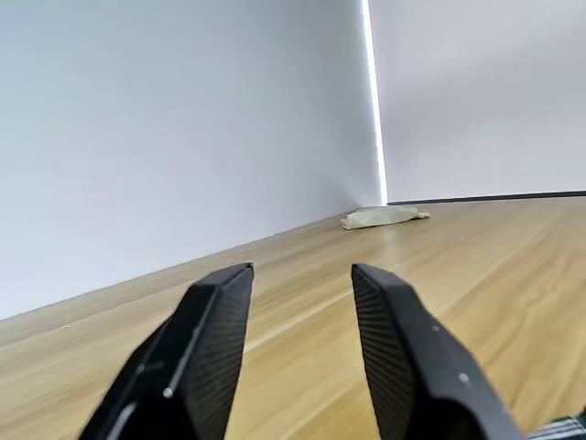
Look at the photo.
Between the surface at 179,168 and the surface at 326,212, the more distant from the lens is the surface at 326,212.
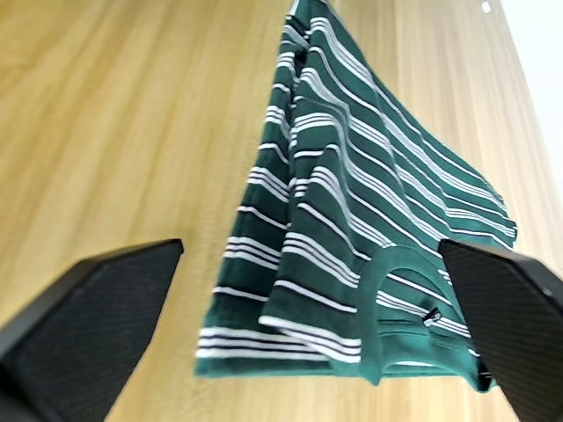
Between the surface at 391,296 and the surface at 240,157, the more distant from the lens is the surface at 391,296.
